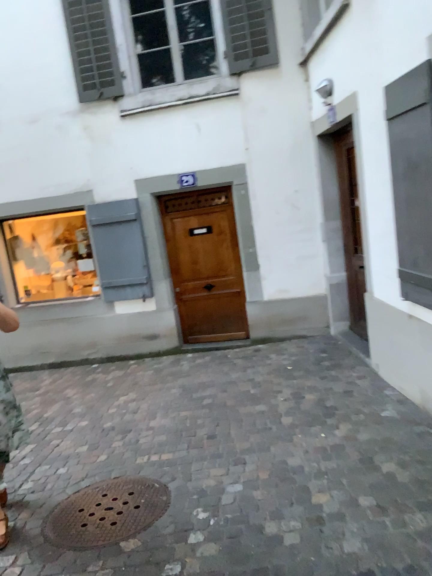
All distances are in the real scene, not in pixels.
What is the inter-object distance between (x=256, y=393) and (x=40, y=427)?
1.95 metres

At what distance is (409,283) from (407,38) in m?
1.51

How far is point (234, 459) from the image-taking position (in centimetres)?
310

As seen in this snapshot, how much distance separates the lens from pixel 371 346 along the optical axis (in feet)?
14.3

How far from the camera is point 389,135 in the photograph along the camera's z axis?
10.7 feet

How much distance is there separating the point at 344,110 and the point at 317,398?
8.12 feet

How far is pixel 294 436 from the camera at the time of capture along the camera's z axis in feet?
10.7

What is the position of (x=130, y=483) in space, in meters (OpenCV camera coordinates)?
(-0.53, 1.27, 3.03)

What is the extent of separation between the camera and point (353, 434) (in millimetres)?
3156

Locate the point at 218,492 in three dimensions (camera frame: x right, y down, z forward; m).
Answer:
(0.02, 1.20, 2.74)

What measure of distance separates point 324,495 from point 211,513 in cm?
60

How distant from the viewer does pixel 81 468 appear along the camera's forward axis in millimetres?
3352

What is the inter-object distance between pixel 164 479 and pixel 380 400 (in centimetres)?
171

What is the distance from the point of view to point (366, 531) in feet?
7.19

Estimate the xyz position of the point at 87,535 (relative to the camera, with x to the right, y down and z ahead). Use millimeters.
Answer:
(-677, 1351, 2564)

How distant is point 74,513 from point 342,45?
160 inches

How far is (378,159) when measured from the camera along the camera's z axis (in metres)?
3.52

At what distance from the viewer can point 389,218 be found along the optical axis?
11.5ft
